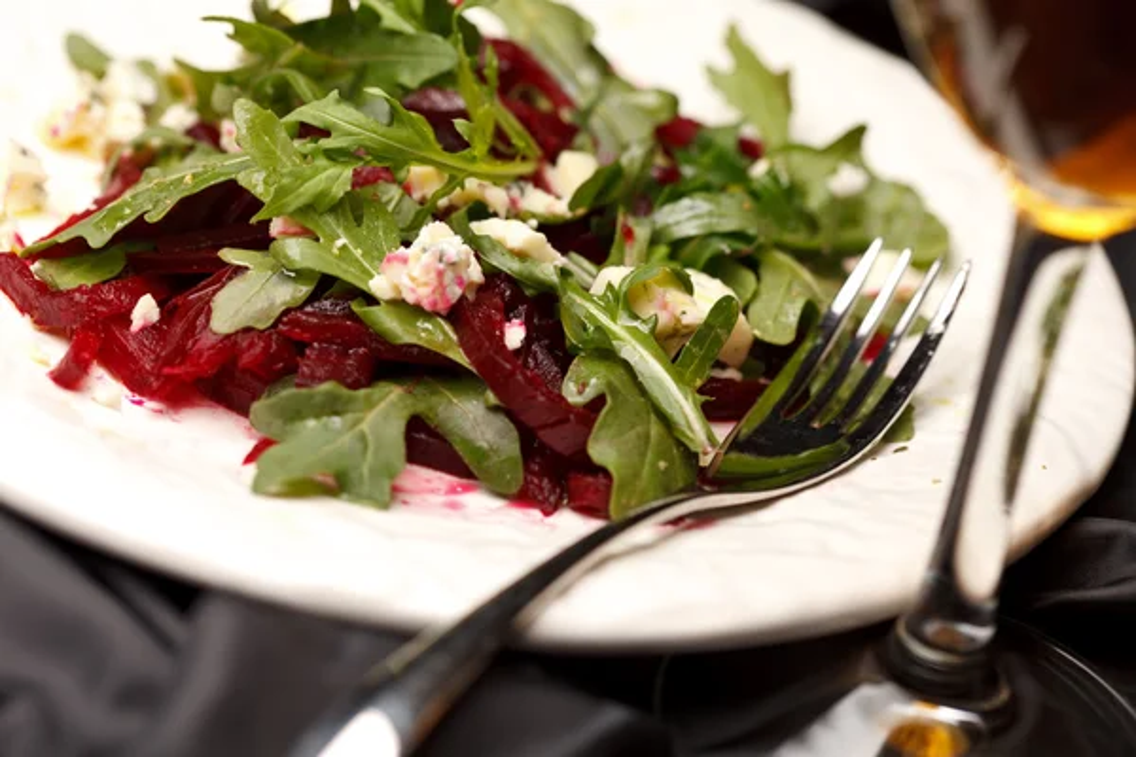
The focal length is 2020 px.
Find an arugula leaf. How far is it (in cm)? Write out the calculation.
Location: (379, 436)
Edges: (258, 430), (515, 430)
Span in the image = 515 − 258 = 257 px
Real span ≈ 5.2 cm
Distance = focal length × real span ÷ span in the image = 2020 × 5.2 ÷ 257 = 40.9 cm
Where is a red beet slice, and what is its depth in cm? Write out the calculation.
Location: (517, 377)
Edges: (461, 301), (578, 457)
Span in the image = √((578 − 461)² + (457 − 301)²) = 195 px
Real span ≈ 4.0 cm
Distance = focal length × real span ÷ span in the image = 2020 × 4.0 ÷ 195 = 41.4 cm
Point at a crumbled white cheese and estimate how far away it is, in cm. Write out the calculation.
Location: (680, 309)
Edges: (599, 273), (752, 343)
Span in the image = √((752 − 599)² + (343 − 273)²) = 168 px
Real span ≈ 3.7 cm
Distance = focal length × real span ÷ span in the image = 2020 × 3.7 ÷ 168 = 44.5 cm
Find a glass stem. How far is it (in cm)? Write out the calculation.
Location: (989, 474)
Edges: (932, 693), (1049, 239)
Span in the image = √((1049 − 932)² + (693 − 239)²) = 469 px
Real span ≈ 8.3 cm
Distance = focal length × real span ÷ span in the image = 2020 × 8.3 ÷ 469 = 35.7 cm
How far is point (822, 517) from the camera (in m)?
0.407
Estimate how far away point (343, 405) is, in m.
0.409
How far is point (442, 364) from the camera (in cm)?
43.0
